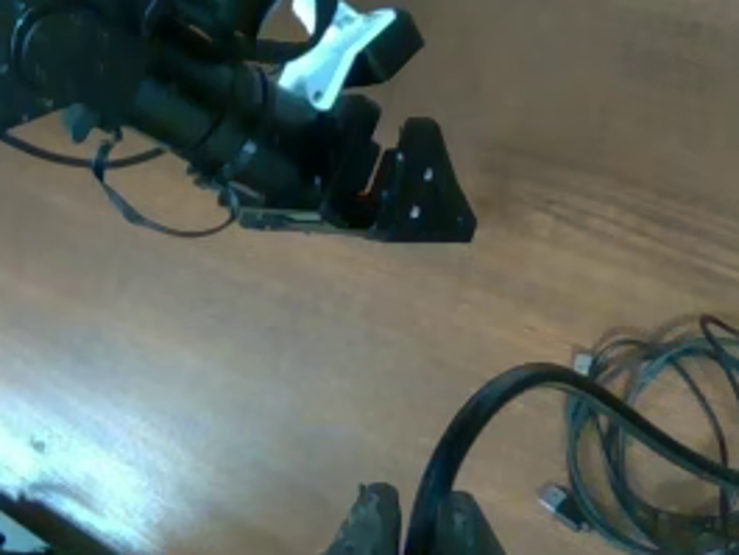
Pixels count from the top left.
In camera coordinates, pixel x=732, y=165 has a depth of 0.54 meters.
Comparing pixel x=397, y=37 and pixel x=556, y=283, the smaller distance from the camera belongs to pixel x=397, y=37.
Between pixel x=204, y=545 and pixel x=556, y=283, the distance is 0.28 meters.
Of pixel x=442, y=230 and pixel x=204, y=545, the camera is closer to pixel x=442, y=230.
